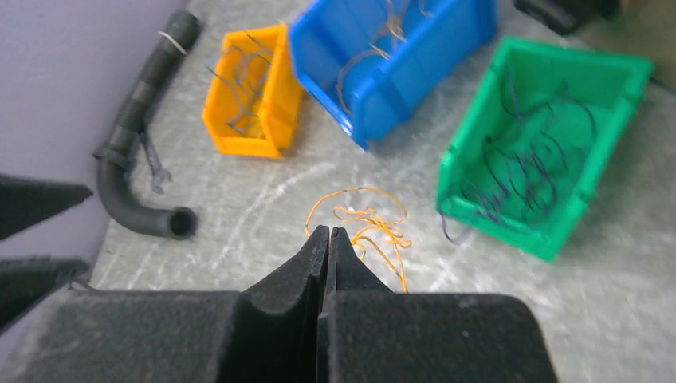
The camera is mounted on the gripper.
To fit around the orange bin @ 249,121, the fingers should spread 13.5 centimetres.
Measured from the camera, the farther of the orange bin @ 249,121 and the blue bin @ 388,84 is the orange bin.
